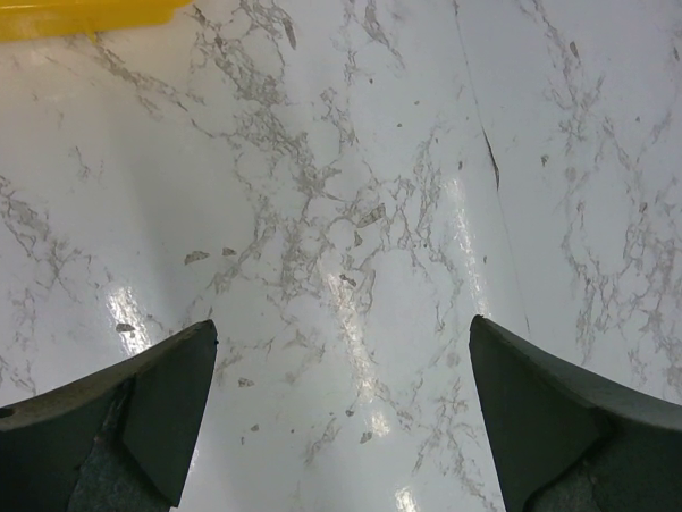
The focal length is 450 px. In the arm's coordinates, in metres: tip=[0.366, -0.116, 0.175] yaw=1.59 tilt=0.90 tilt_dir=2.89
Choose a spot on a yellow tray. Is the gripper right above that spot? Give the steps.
Yellow tray: at (2, 19)
Where the gripper would land: (266, 295)
Offset right in the image ≈ -0.140 m
Offset up in the image ≈ 0.149 m
Image right, in the arm's axes = (cos(yaw), sin(yaw)) = (cos(1.59), sin(1.59)) = (-0.019, 1.000)
Image up, in the arm's axes = (-sin(yaw), cos(yaw)) = (-1.000, -0.019)
Move = offset right * image right + offset up * image up = -0.140 * (-0.019, 1.000) + 0.149 * (-1.000, -0.019) = (-0.146, -0.143) m
New position = tip + move = (0.366, -0.116) + (-0.146, -0.143) = (0.220, -0.259) m
Distance to move = sqrt((-0.146)^2 + (-0.143)^2) = 0.204 m
Lined up (within 0.02 m)? 0.204 >= 0.02, so no
